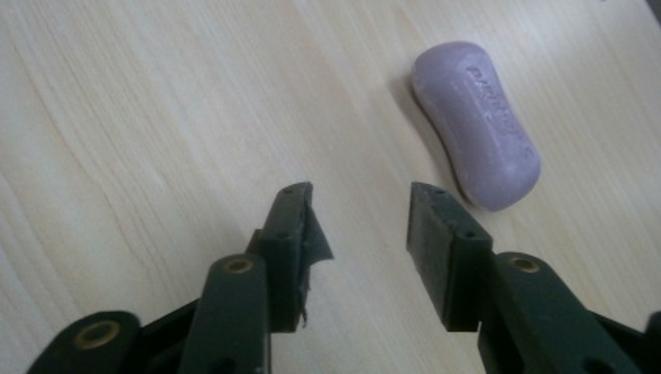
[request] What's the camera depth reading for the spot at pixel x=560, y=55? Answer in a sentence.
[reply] The spot at pixel x=560, y=55 is at a depth of 26.9 centimeters.
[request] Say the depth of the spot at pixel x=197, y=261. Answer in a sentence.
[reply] In this image, the depth of the spot at pixel x=197, y=261 is roughly 13.4 centimeters.
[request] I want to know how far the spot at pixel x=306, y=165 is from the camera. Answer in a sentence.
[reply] The estimated depth of the spot at pixel x=306, y=165 from the camera is 16.0 centimeters.
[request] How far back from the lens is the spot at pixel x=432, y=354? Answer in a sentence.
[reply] The camera is separated from the spot at pixel x=432, y=354 by 16.8 centimeters.
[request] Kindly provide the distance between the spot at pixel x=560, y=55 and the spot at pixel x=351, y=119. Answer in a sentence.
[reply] A straight line from the spot at pixel x=560, y=55 to the spot at pixel x=351, y=119 would be 21.0 centimeters long.
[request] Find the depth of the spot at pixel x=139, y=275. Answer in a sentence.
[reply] The range from the camera to the spot at pixel x=139, y=275 is 12.5 centimeters.
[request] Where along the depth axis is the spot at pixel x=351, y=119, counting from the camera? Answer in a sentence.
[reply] The spot at pixel x=351, y=119 has a depth from the camera of 17.6 centimeters.
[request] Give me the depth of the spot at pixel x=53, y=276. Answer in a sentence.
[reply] From the lens, the spot at pixel x=53, y=276 is about 11.5 centimeters away.
